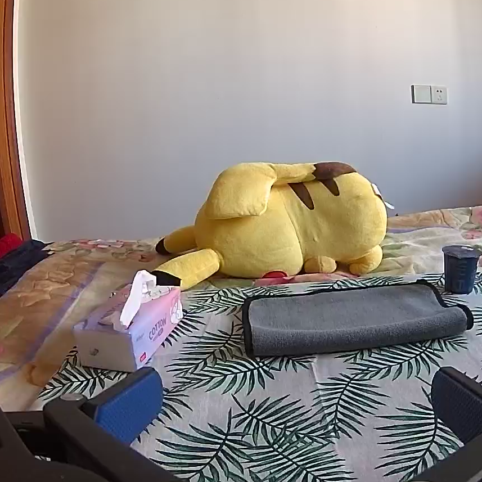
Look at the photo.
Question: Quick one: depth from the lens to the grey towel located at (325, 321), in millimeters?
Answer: 558 mm.

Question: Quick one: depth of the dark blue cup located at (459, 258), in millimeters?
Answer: 636 mm.

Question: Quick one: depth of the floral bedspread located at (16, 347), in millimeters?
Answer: 516 mm.

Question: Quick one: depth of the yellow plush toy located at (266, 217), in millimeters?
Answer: 782 mm.

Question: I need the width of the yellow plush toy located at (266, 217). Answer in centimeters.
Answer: 21.5 cm.

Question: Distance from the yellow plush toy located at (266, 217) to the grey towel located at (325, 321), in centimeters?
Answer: 29.8 cm.

